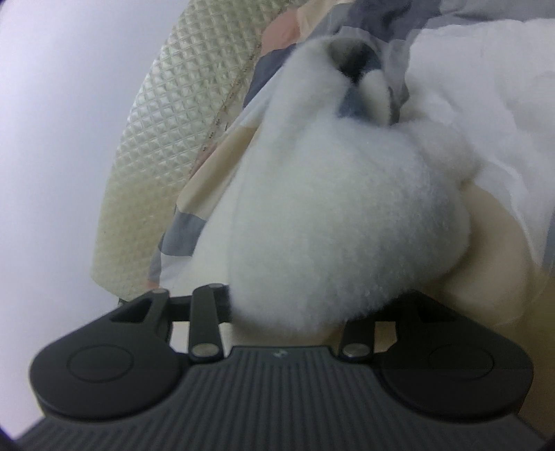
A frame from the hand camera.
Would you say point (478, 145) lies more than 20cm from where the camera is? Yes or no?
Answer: No
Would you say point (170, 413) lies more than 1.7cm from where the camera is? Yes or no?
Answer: Yes
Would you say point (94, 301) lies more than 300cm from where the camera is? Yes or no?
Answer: No
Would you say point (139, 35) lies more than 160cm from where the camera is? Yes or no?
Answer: No
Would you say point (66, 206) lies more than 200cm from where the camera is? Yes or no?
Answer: No
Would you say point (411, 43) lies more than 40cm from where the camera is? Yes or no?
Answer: No
